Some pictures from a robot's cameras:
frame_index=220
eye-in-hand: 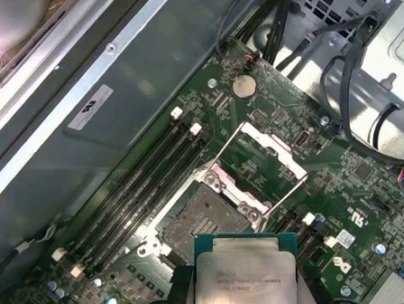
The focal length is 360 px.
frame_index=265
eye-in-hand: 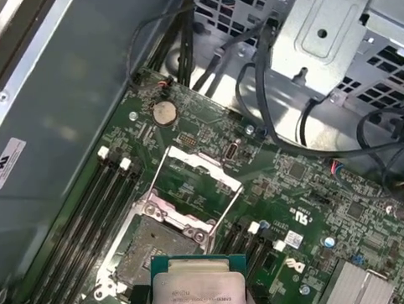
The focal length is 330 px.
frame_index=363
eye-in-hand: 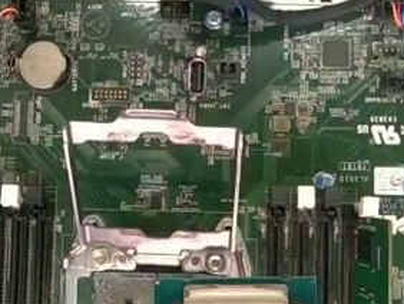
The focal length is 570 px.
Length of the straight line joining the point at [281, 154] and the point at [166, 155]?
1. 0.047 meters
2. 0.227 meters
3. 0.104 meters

1.

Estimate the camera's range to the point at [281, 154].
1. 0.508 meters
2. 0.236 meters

2.

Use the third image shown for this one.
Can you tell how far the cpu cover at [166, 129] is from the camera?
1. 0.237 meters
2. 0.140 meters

1.

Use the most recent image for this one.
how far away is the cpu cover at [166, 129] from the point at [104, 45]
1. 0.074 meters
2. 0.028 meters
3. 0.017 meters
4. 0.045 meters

4.

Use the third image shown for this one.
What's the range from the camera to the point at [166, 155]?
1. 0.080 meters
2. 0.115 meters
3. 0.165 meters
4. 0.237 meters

4.

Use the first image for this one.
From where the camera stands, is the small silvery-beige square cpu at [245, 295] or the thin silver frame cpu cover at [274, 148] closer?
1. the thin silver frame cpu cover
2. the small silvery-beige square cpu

2.

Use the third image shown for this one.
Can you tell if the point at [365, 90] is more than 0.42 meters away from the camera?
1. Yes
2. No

2.

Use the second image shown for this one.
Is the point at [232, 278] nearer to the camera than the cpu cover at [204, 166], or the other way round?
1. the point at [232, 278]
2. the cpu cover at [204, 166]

1.

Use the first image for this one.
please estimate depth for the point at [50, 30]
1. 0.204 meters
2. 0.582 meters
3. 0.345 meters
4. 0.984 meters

3.

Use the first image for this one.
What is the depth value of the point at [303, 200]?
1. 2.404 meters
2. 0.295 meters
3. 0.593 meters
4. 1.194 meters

2.

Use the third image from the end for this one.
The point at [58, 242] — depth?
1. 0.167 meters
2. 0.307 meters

2.

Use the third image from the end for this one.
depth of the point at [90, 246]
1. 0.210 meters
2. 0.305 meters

2.

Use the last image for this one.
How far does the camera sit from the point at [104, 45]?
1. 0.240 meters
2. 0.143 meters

1.

